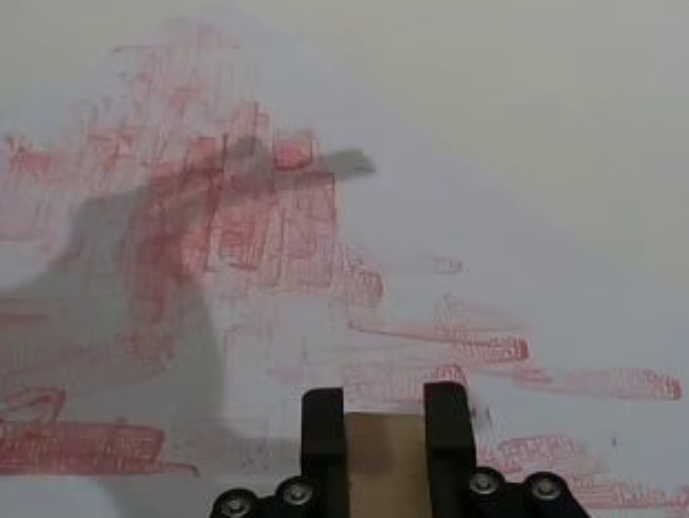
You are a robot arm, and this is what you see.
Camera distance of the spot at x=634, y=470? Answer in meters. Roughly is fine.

Looks like 0.21 meters.

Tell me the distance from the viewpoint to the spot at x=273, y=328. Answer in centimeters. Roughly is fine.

Estimated at 23 centimeters.

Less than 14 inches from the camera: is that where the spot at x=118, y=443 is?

Yes.

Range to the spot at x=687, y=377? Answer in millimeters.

Somewhere near 224 millimeters.

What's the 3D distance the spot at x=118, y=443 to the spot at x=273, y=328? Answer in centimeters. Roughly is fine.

My estimate is 5 centimeters.

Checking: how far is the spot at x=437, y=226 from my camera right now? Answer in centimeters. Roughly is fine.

About 25 centimeters.

